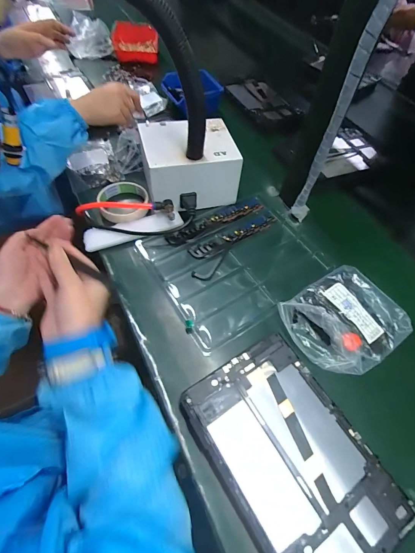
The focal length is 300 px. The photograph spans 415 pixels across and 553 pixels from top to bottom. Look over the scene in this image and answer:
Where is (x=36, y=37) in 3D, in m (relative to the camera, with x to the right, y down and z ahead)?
(-0.363, -0.517, 0.647)

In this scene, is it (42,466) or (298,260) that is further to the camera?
(298,260)

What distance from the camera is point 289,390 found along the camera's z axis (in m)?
0.367

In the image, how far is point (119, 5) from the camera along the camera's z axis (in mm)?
1001

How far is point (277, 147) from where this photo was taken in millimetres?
731

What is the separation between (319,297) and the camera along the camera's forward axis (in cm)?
45.9

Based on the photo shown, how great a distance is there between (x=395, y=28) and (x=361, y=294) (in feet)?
4.244

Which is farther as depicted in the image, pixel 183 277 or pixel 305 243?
pixel 305 243

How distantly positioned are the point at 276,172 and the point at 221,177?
0.881ft

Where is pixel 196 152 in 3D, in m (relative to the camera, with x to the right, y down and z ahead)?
(-0.014, -0.200, 0.470)

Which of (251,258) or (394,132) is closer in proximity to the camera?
(251,258)

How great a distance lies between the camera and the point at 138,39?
0.932 metres

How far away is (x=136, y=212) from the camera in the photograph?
520 mm

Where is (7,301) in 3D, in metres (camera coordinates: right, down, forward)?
(-0.237, 0.029, 0.378)

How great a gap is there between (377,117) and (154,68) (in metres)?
0.739

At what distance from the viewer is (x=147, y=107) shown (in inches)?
29.72

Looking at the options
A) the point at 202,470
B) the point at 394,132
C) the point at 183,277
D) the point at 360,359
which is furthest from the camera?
the point at 394,132

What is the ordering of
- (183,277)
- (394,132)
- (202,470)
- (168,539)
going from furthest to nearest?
1. (394,132)
2. (183,277)
3. (202,470)
4. (168,539)

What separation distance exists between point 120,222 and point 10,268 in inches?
7.38

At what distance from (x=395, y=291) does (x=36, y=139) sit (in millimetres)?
717

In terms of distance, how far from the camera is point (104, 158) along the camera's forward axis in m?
0.631

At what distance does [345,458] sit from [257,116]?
0.747 m

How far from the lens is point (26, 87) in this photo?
29.72 inches
